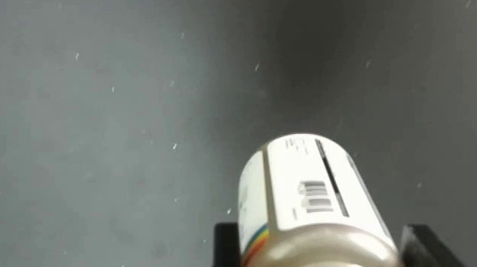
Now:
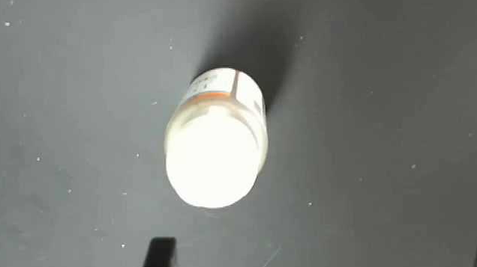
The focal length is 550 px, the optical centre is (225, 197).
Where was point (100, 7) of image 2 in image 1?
out of view
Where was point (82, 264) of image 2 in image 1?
[132, 177]
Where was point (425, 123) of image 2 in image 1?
out of view
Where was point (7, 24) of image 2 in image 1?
out of view
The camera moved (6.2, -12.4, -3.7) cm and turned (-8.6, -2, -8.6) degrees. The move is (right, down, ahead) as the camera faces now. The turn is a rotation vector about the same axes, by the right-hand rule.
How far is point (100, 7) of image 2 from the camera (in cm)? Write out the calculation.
Match in image 1: out of view, so can't triangulate
Estimated depth: about 32.4 cm
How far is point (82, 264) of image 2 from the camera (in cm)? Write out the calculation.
Match in image 1: (132, 177)
Lens distortion: small
Corrected for the turn = (132, 177) rotated by (8.6, 2, 8.6) degrees = (160, 81)
Shift in y = 81 - 264 = -183 px
Pixels from centre = 81 - 197 = -116 px
Depth = (focal length * move down - pixels from centre * move ahead) / shift = (550 * (-12.4) - (-116) * (-3.7)) / (-183) = (-6820 - 429.2) / (-183) = -7249.2 / (-183) = 39.6 cm
